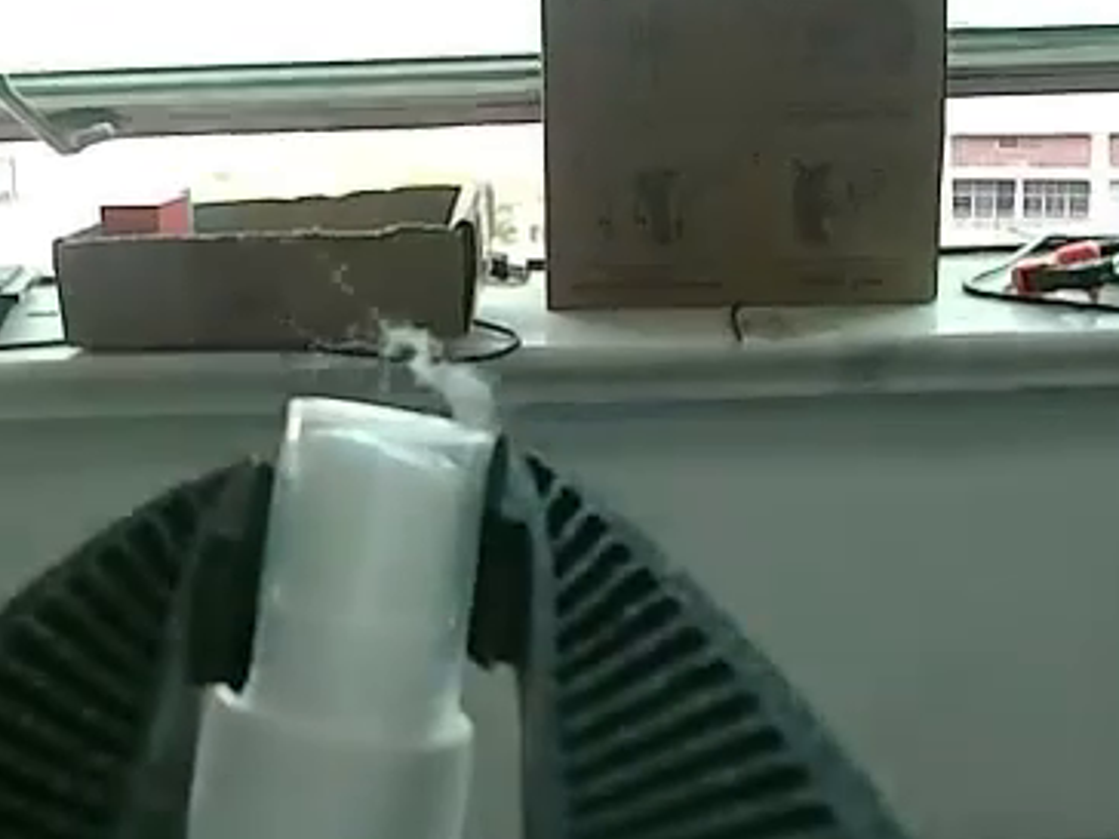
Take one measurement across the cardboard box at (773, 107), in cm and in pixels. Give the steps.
Real size ≈ 17.7 cm
Opposite edges: (546, 112), (942, 104)
Size in pixels = sqrt((942 - 546)^2 + (112 - 104)^2) = 396 px
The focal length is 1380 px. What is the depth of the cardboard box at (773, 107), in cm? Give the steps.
Depth = focal length * real size / size in pixels = 1380 * 17.7 / 396 = 61.7 cm
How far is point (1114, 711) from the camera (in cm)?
64.3
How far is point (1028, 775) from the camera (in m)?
0.65
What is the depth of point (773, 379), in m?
0.61
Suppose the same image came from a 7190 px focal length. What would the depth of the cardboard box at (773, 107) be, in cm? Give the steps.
Depth = focal length * real size / size in pixels = 7190 * 17.7 / 396 = 321.4 cm
